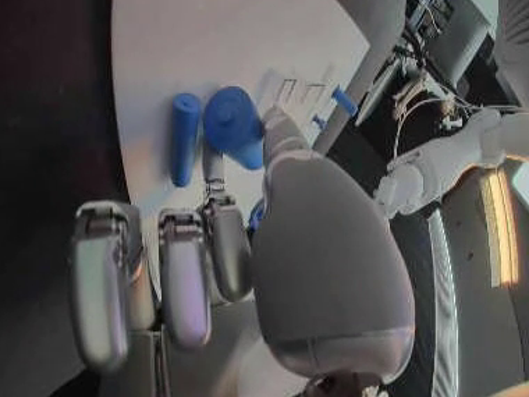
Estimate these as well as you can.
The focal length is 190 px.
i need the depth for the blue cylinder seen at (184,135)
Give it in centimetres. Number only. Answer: 9.0
